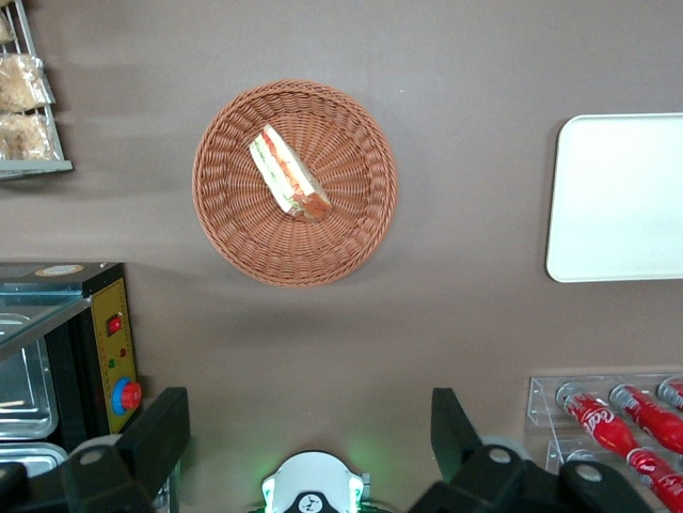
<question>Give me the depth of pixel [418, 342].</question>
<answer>I'd estimate 720 millimetres.</answer>
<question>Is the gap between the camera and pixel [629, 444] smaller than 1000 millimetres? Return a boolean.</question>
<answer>true</answer>
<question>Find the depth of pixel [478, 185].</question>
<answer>Depth: 655 millimetres.</answer>
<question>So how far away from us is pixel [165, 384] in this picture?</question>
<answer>728 millimetres from the camera.</answer>
